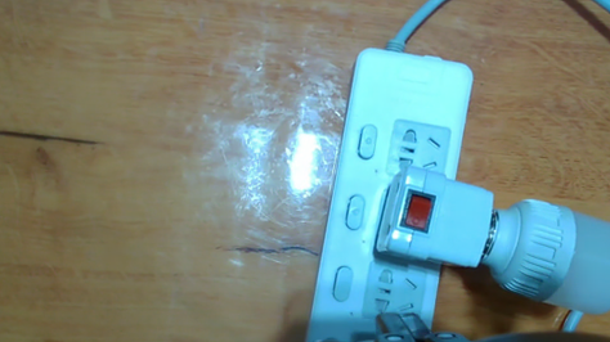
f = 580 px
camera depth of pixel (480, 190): 284 millimetres.
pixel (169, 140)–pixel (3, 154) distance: 107 millimetres.
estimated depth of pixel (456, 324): 364 millimetres.
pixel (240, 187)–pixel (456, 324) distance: 162 millimetres.
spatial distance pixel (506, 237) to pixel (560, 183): 114 millimetres.
